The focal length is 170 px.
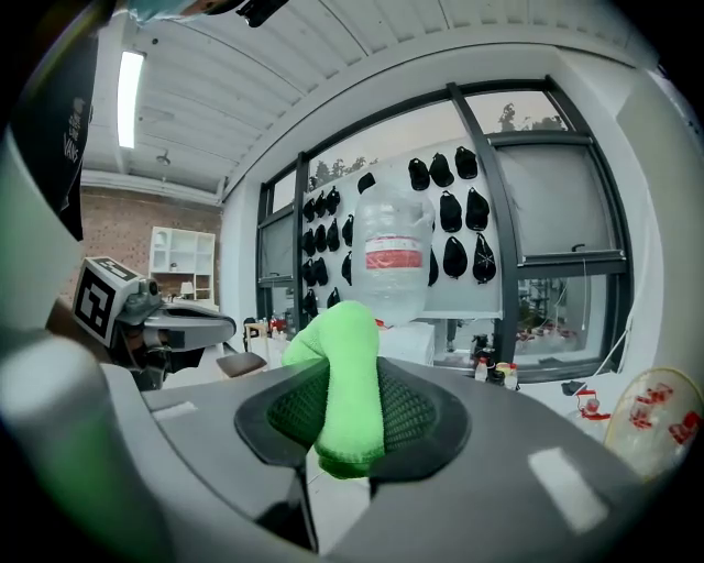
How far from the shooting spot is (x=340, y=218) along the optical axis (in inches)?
56.22

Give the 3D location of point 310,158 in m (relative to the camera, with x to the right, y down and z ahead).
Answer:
(-0.514, -1.448, 1.734)

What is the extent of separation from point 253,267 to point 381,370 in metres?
2.485

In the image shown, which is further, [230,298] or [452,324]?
[230,298]

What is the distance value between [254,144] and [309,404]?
2873mm

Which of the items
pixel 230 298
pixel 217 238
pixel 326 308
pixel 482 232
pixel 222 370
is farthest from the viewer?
pixel 217 238

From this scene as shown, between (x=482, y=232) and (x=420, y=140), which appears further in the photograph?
(x=420, y=140)

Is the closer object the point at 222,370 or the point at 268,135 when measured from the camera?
the point at 222,370

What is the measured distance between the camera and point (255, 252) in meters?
2.165

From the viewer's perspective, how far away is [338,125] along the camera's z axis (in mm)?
1347

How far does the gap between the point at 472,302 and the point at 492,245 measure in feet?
1.176

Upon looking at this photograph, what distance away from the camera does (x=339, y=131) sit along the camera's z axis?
1424mm

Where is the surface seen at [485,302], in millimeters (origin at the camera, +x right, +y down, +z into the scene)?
(788, 149, 830)

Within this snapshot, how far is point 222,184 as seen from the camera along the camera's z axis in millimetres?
2275

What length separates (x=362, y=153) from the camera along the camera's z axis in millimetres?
1328

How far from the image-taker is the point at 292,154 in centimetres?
171.2

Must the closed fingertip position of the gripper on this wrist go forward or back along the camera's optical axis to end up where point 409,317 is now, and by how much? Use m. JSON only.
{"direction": "forward", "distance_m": 0.395}

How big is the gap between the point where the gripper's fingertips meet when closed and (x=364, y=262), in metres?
0.455

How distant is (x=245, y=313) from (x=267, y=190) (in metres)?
1.871

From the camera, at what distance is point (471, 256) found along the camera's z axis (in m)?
0.873

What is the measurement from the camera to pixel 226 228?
238.9cm

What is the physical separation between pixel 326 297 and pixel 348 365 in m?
1.454

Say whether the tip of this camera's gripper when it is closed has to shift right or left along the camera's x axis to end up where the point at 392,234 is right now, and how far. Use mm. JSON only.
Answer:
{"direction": "right", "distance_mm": 128}

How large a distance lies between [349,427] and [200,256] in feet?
10.760

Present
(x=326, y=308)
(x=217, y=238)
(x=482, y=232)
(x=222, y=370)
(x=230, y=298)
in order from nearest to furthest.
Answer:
1. (x=482, y=232)
2. (x=222, y=370)
3. (x=326, y=308)
4. (x=230, y=298)
5. (x=217, y=238)

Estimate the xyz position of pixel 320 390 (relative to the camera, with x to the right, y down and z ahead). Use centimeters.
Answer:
(-2.0, 6.9, 9.0)

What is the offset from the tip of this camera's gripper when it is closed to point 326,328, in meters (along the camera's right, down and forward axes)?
(-0.011, -0.020, 0.000)
